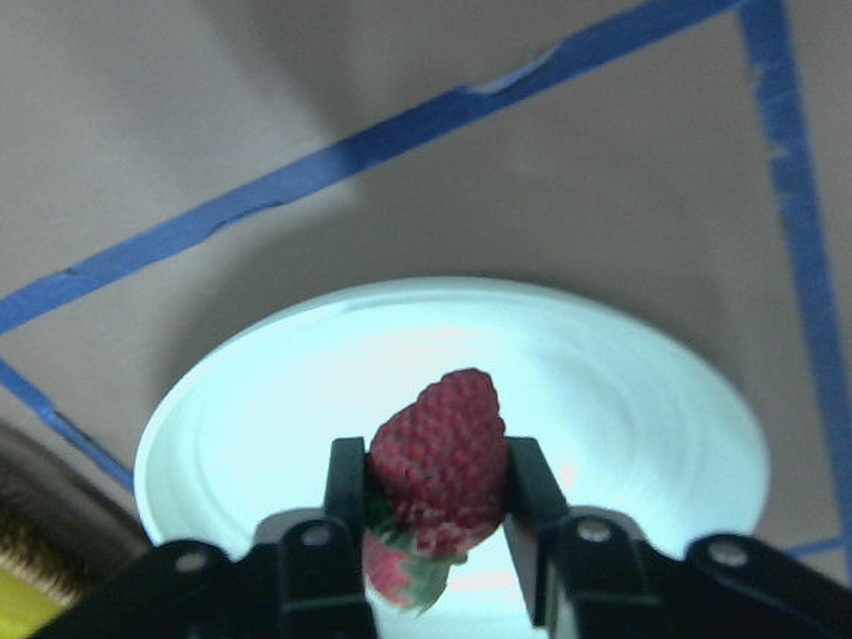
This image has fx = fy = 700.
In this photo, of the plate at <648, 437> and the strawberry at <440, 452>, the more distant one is the plate.
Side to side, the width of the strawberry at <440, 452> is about 2.5 cm.
